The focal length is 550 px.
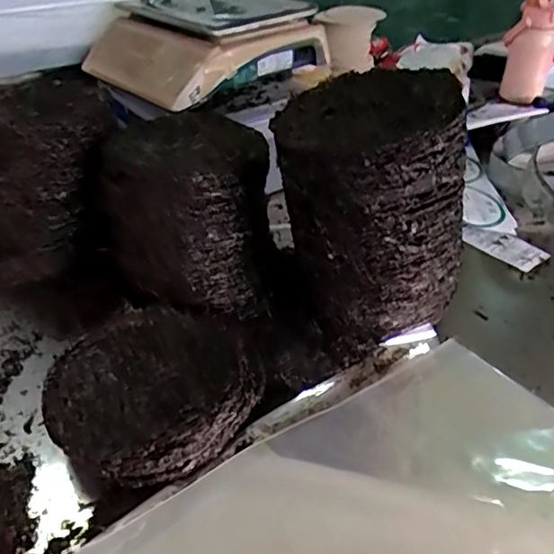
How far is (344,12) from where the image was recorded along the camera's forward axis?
122.5 centimetres

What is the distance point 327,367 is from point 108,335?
255 millimetres

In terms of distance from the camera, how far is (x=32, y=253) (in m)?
0.756

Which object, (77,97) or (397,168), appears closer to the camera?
(397,168)

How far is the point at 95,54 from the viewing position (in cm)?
98.7

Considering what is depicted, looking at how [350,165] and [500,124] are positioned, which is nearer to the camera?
[350,165]

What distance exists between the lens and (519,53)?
1276 mm

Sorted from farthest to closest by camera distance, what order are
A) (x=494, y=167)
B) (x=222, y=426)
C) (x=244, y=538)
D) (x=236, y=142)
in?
(x=494, y=167) > (x=236, y=142) > (x=222, y=426) > (x=244, y=538)

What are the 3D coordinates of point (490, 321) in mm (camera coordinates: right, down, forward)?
(281, 58, 718)

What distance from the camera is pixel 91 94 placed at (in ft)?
2.365

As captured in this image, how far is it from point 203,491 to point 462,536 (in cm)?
22.9

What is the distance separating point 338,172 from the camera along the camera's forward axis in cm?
52.4

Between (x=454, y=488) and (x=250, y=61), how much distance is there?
0.683 meters

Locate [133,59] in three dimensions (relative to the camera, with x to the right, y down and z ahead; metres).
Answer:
(-0.259, -0.392, 0.986)

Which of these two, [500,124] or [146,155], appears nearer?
[146,155]

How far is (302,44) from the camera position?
0.925 metres

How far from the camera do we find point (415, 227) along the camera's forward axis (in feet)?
1.843

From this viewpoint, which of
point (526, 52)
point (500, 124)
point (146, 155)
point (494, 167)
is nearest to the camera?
point (146, 155)

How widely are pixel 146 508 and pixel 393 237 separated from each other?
35.2 centimetres

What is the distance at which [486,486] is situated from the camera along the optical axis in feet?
1.627

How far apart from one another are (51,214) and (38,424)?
0.271 metres

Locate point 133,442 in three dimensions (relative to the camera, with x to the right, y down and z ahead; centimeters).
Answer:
(-13.3, 15.3, 50.6)

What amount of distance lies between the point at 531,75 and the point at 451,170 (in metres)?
0.924
